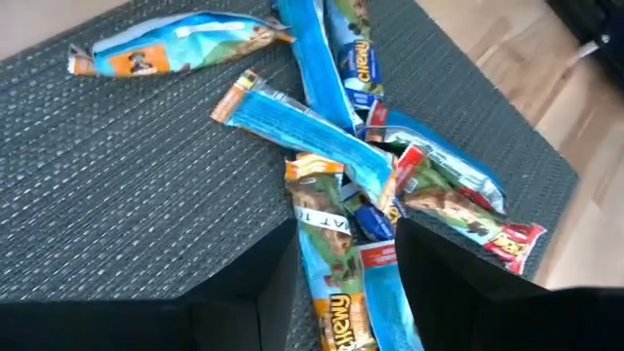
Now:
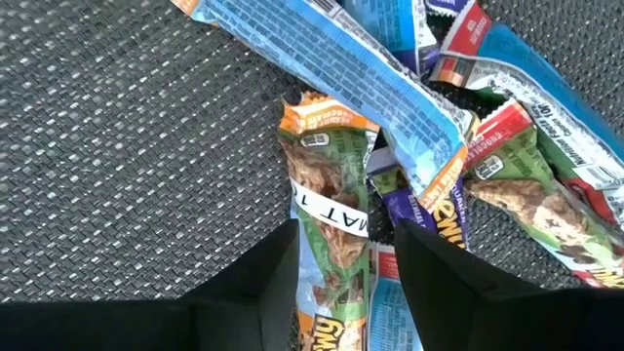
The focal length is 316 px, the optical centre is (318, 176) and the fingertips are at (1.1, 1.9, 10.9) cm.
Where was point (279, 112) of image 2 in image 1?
[280, 172]
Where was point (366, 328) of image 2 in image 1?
[364, 300]
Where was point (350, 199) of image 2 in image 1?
[336, 211]
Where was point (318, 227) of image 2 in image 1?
[319, 232]
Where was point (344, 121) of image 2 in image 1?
[322, 169]
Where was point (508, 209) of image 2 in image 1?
[429, 207]
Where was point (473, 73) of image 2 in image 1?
[386, 134]
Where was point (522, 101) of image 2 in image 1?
[416, 145]
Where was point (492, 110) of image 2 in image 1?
[402, 152]
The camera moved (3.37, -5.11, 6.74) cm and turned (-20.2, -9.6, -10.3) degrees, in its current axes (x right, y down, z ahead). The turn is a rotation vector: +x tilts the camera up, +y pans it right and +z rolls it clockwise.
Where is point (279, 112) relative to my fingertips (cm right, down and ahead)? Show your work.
Match in image 1: (280, 172)
Lens distortion: small
Corrected for the turn = (280, 172) rotated by (20.2, 9.6, 10.3) degrees = (345, 53)
Disparity in x = 345 - 279 = 66 px
Pixels from centre = 345 - 318 = 27 px
Depth = (focal length * move right - pixels from centre * move ahead) / disparity = (316 * 3.37 - 27 * 6.74) / 66 = (1064.92 - 181.98) / 66 = 882.94 / 66 = 13.4 cm
Right of the camera = (x - centre x) * depth / focal length = (279 - 318) * 13.4 / 316 = -1.7 cm
Down from the camera = (y - centre y) * depth / focal length = (112 - 176) * 13.4 / 316 = -2.7 cm
From the fingertips = (right, down, depth) - fingertips = (-1.7, -2.7, 13.4) - (1.1, 1.9, 10.9) = (-2.8, -4.6, 2.5) cm
Between the fingers? no
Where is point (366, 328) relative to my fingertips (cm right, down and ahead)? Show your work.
Match in image 1: (364, 300)
Lens distortion: small
Corrected for the turn = (364, 300) rotated by (20.2, 9.6, 10.3) degrees = (402, 196)
Disparity in y = 196 - 328 = -132 px
Pixels from centre = 196 - 176 = 20 px
Depth = (focal length * move down - pixels from centre * move ahead) / disparity = (316 * (-5.11) - 20 * 6.74) / (-132) = (-1614.76 - 134.8) / (-132) = -1749.56 / (-132) = 13.3 cm
Right of the camera = (x - centre x) * depth / focal length = (366 - 318) * 13.3 / 316 = 2.0 cm
Down from the camera = (y - centre y) * depth / focal length = (328 - 176) * 13.3 / 316 = 6.4 cm
From the fingertips = (right, down, depth) - fingertips = (2.0, 6.4, 13.3) - (1.1, 1.9, 10.9) = (0.9, 4.5, 2.4) cm
Between the fingers? no
